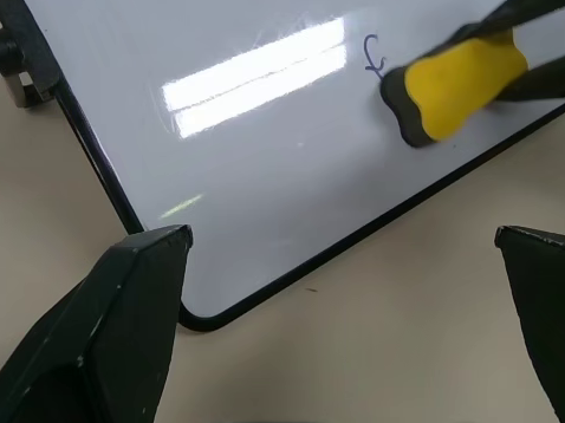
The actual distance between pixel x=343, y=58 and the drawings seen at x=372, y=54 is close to 1.5 cm.
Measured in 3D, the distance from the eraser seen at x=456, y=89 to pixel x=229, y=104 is 9.4 cm.
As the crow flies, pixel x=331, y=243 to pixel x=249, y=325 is 4.5 cm.
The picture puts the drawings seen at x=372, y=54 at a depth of 19.4 cm.
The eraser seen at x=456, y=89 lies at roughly 18.9 cm from the camera.
